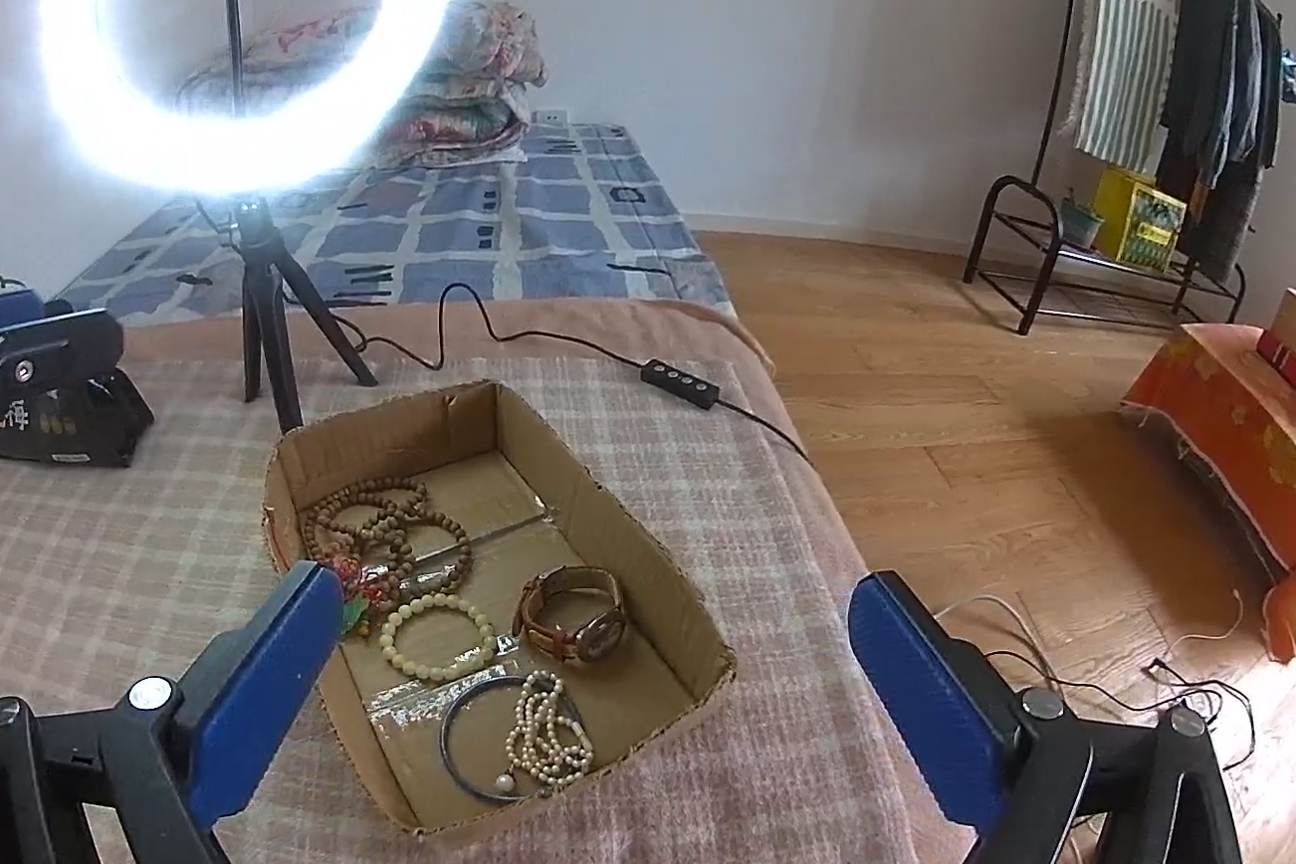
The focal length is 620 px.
Prompt: Do you know how wide the brown leather watch located at <598, 637> is?
A: 3.1 centimetres B: 1.6 centimetres C: 6.0 centimetres
Response: C

Prompt: Determine the distance from the brown leather watch located at <598, 637> to the shallow cardboard box located at <533, 512>.
A: 24.3 centimetres B: 11.1 centimetres
Response: B

Prompt: Given the shallow cardboard box located at <533, 512> and the brown leather watch located at <598, 637>, return the one farther from the camera.
A: the shallow cardboard box B: the brown leather watch
Response: A

